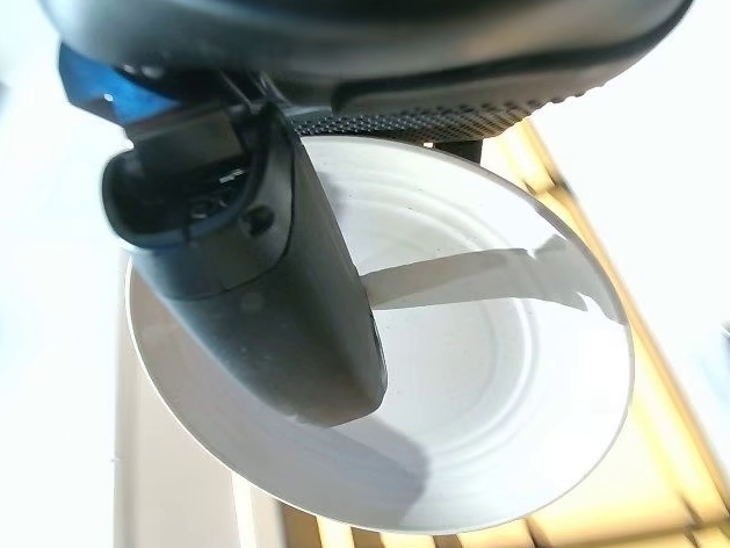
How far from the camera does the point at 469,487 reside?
151mm

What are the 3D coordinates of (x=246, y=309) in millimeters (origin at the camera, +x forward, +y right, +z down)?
(63, -21, 6)

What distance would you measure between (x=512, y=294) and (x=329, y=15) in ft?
0.36

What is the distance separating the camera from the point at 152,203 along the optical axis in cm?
5.5

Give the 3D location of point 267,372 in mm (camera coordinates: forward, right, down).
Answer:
(78, -22, 22)

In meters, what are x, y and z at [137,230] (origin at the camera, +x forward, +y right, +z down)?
(0.053, -0.034, -0.006)

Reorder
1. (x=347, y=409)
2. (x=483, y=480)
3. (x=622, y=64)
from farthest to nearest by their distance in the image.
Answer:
(x=483, y=480) > (x=347, y=409) > (x=622, y=64)

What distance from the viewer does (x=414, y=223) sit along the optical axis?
0.410 feet

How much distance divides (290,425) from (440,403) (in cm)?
7.7

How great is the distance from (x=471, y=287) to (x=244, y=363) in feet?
0.29

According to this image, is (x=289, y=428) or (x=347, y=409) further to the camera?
(x=289, y=428)

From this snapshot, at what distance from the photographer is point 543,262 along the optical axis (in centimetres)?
11.5

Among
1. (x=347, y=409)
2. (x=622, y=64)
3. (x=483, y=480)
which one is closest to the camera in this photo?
(x=622, y=64)

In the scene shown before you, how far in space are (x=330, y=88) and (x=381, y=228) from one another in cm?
7.8

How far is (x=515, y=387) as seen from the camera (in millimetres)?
143

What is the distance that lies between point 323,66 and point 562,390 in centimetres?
13.5

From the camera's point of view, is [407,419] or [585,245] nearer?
[585,245]

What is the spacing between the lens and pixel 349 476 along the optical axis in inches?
6.71

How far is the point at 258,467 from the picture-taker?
0.562 ft

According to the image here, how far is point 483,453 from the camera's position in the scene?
151mm

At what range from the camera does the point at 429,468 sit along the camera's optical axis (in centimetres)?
16.1

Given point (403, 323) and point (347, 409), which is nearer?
point (347, 409)

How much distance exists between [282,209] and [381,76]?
2.5 centimetres
